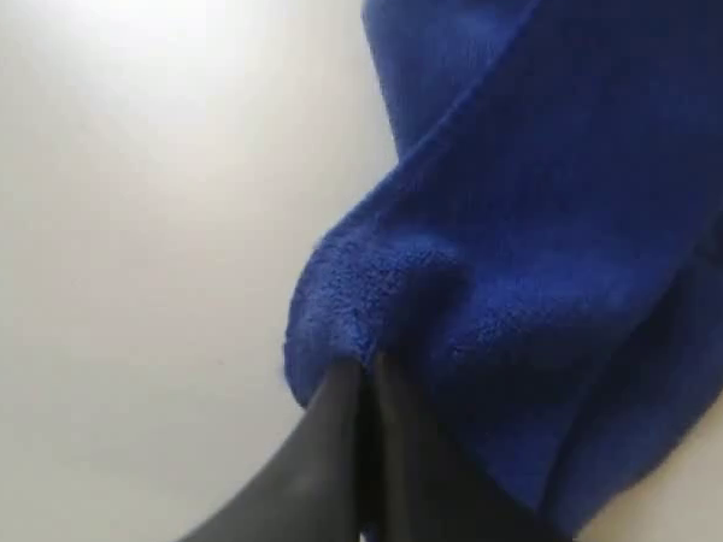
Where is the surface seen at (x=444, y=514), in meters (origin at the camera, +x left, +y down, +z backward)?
(-0.009, 0.027, -0.068)

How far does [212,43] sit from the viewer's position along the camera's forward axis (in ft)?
0.73

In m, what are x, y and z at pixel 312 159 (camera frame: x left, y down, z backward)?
(0.017, -0.038, -0.200)

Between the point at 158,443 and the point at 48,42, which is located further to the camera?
the point at 48,42

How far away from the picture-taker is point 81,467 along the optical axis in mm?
170

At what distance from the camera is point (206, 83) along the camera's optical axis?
0.711 ft

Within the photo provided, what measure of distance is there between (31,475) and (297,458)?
0.13 meters

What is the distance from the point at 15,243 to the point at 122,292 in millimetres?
44

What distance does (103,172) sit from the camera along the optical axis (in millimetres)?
206

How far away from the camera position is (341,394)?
99mm

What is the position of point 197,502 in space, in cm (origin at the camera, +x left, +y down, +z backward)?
(4.4, 6.2, -16.3)

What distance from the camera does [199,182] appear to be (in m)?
0.20

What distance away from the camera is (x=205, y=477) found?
0.542 feet

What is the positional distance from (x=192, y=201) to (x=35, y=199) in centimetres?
5.6

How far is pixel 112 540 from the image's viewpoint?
0.16 metres

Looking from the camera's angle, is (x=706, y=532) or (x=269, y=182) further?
(x=269, y=182)

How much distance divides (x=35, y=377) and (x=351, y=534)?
15.0 cm

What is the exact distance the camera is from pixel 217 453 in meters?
0.17

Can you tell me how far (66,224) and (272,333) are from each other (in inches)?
3.26

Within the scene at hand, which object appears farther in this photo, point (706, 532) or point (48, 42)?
point (48, 42)
